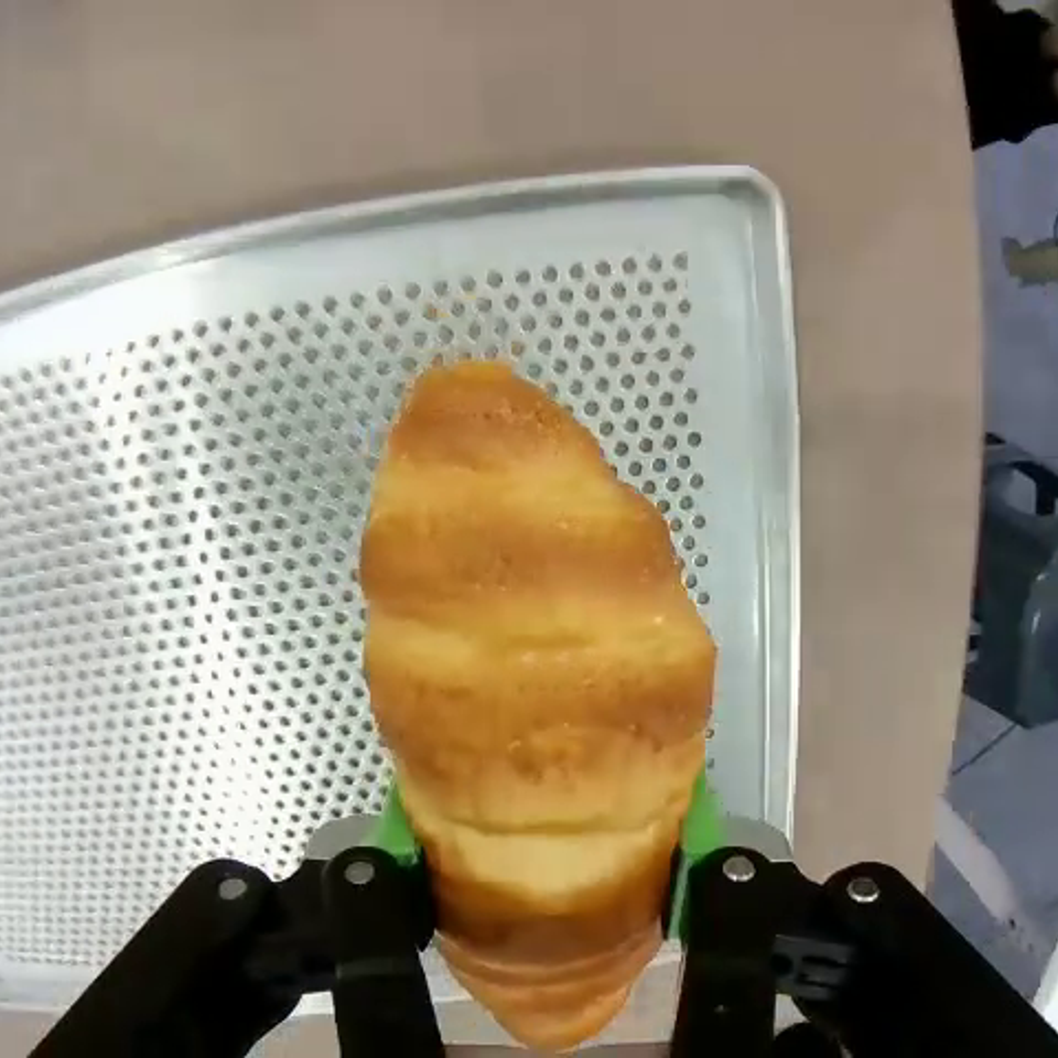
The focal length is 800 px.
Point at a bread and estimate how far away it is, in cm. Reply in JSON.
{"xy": [538, 649], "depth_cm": 10.1}
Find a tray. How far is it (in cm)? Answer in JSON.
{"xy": [109, 463], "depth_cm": 22.9}
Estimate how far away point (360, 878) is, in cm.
9.8
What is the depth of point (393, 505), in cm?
10.7
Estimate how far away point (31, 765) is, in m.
0.26
